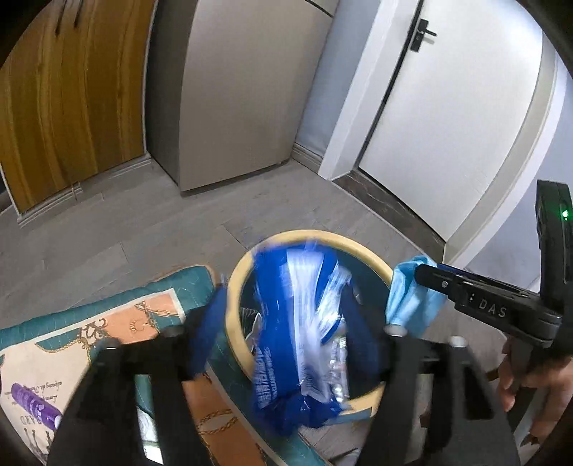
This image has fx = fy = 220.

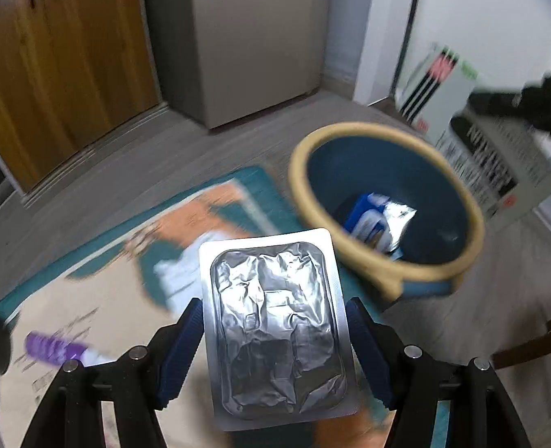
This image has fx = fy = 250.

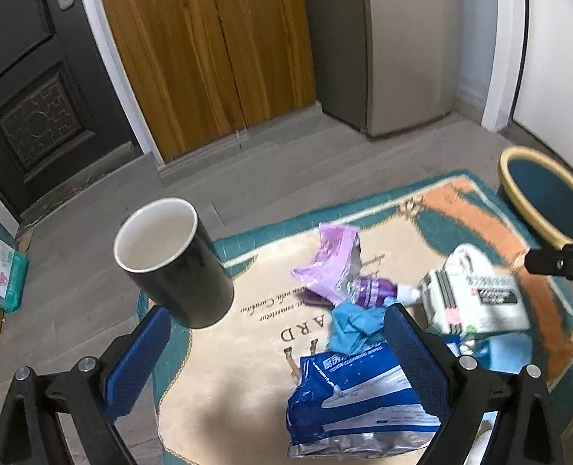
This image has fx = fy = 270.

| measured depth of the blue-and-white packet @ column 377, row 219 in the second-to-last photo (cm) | 40.3 |
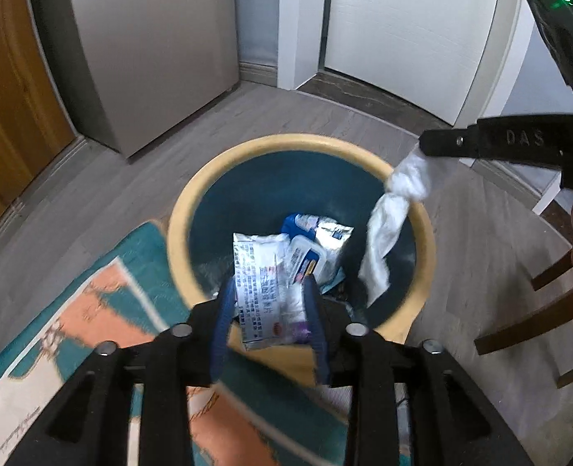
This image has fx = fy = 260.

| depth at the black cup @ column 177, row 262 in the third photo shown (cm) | 18.4 |
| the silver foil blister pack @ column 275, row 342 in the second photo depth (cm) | 10.1 |
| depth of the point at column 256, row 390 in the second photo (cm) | 9.1 |
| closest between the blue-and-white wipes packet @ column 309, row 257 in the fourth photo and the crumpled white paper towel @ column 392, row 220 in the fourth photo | crumpled white paper towel |
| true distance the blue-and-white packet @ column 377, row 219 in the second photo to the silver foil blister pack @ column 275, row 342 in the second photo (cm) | 35.3 |
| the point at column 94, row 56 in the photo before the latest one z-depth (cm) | 72.8 |
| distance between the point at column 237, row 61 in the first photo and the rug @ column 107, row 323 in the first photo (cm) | 67.5 |
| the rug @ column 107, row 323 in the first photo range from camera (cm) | 18.3 |
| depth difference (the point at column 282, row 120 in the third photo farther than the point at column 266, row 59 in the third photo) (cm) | 19.3 |
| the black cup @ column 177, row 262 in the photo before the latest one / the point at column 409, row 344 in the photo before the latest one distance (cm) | 16.2 |
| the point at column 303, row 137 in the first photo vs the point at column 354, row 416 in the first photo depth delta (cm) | 84.5 |
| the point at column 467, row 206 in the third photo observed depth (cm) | 31.5 |
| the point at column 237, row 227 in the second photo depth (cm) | 25.7 |
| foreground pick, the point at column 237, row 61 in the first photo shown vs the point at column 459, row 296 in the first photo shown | point at column 459, row 296 in the first photo shown |
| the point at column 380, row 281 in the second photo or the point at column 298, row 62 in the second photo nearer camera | point at column 380, row 281 in the second photo |
